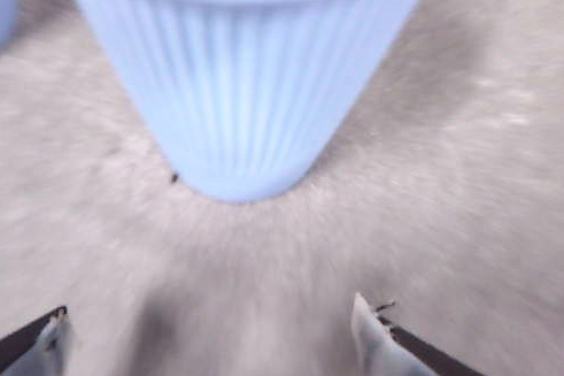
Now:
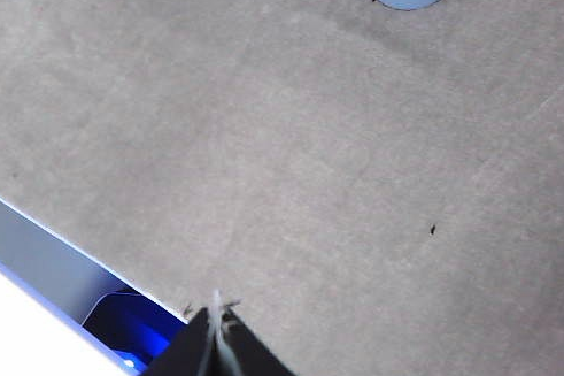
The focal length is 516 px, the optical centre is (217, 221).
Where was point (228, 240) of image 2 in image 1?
out of view
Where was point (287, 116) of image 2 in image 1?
out of view
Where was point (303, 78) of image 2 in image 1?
hidden
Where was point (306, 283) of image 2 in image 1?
out of view
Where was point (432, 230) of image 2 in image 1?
out of view
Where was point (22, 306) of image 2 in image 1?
out of view
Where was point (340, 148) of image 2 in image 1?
out of view
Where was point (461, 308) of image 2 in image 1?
out of view
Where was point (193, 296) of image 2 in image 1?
out of view
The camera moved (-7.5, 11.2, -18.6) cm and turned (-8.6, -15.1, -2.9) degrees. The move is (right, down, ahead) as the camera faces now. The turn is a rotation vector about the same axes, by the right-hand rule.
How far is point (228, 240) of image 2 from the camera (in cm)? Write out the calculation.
In image 1: out of view, so can't triangulate
Estimated depth ≈ 34.8 cm
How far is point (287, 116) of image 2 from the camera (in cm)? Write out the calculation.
In image 1: out of view, so can't triangulate
Estimated depth ≈ 35.6 cm
